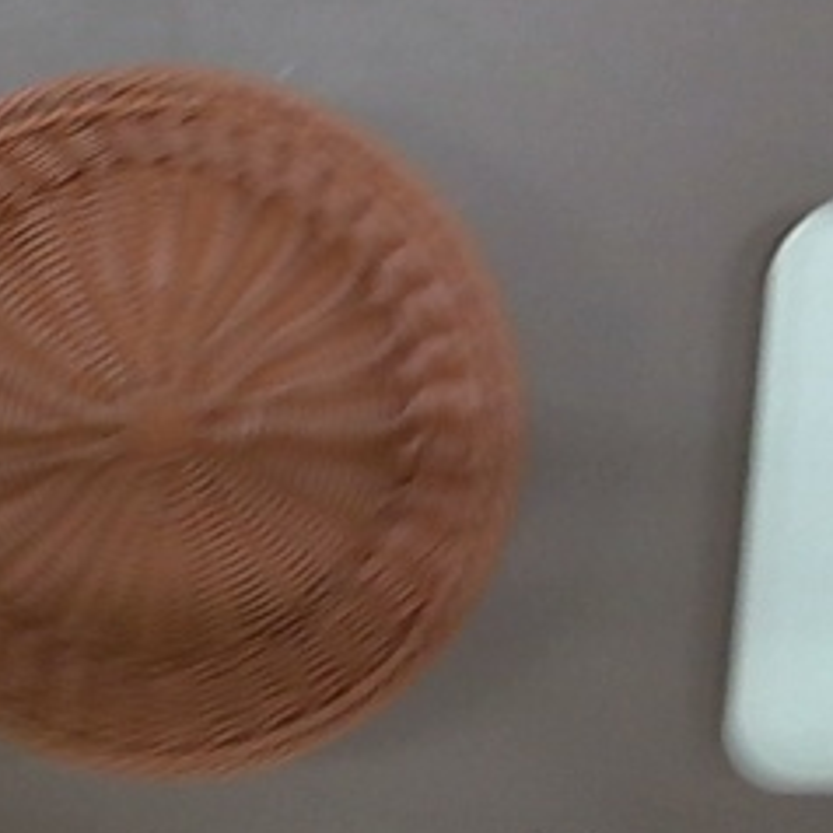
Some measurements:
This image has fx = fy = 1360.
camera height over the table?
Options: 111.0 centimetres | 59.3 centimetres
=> 59.3 centimetres
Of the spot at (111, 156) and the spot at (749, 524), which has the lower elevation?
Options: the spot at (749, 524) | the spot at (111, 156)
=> the spot at (749, 524)
